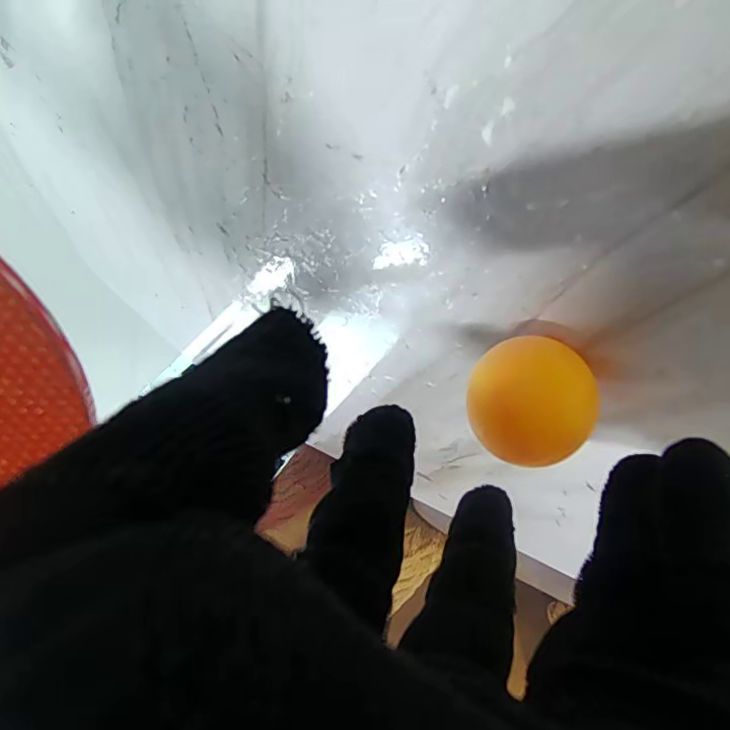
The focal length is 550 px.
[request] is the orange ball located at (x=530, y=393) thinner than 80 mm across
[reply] yes
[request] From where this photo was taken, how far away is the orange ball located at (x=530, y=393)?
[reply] I'd estimate 155 mm.
